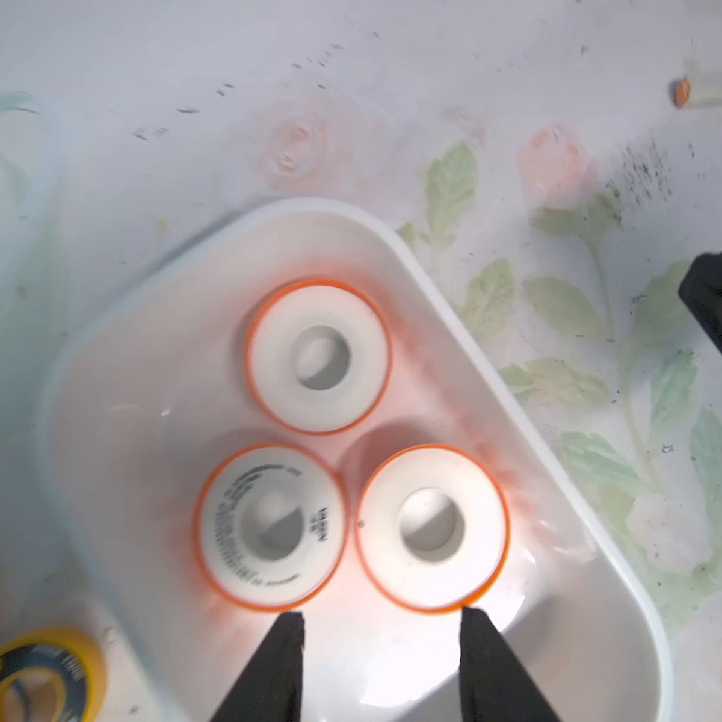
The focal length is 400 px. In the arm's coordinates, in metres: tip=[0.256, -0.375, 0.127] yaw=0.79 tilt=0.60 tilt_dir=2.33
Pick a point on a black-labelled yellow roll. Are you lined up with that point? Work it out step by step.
Black-labelled yellow roll: at (53, 660)
Where the gripper would land if lowered vertically: (375, 534)
Gap right in the image ≈ -0.147 m
Gap up in the image ≈ -0.052 m
Image right, in the arm's axes = (cos(yaw), sin(yaw)) = (cos(0.79), sin(0.79)) = (0.704, 0.710)
Image up, in the arm's axes = (-sin(yaw), cos(yaw)) = (-0.710, 0.704)
Move = gap right × image right + gap up × image up = -0.147 × (0.704, 0.710) + (-0.052) × (-0.710, 0.704) = (-0.067, -0.141) m
Target = tip + move = (0.256, -0.375) + (-0.067, -0.141) = (0.189, -0.516) m
Distance to move = √((-0.067)² + (-0.141)²) = 0.156 m
Lined up (within 0.02 m)? 0.156 ≥ 0.02, so no
